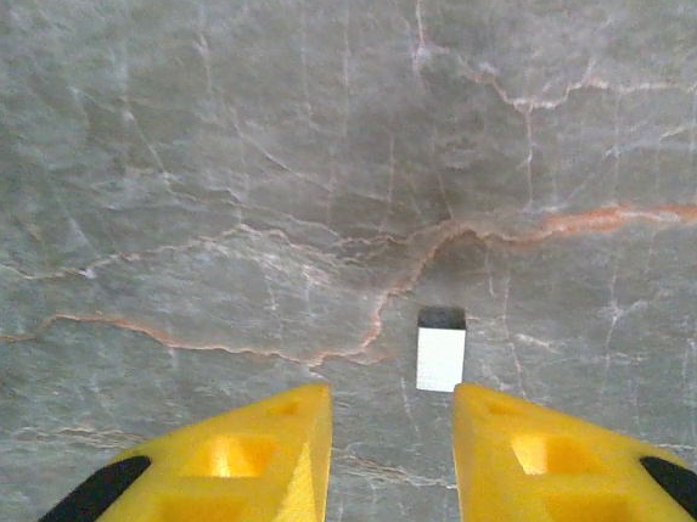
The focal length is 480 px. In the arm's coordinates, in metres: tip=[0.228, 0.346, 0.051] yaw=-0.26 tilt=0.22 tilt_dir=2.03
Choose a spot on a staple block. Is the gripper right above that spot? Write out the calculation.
Staple block: pixel (440, 353)
Where the gripper would land: (411, 323)
Error right in the picture ≈ 0.008 m
Error up in the picture ≈ -0.005 m
Picture right, in the arm's axes = (cos(yaw), sin(yaw)) = (cos(-0.26), sin(-0.26)) = (0.966, -0.257)
Picture up, in the arm's axes = (-sin(yaw), cos(yaw)) = (0.257, 0.966)
Move = error right * picture right + error up * picture up = 0.008 * (0.966, -0.257) + (-0.005) * (0.257, 0.966) = (0.006, -0.007) m
Goal = tip + move = (0.228, 0.346) + (0.006, -0.007) = (0.234, 0.339) m
Length of the move = sqrt(0.006^2 + (-0.007)^2) = 0.009 m
Lined up (within 0.02 m)? 0.009 < 0.02, so yes
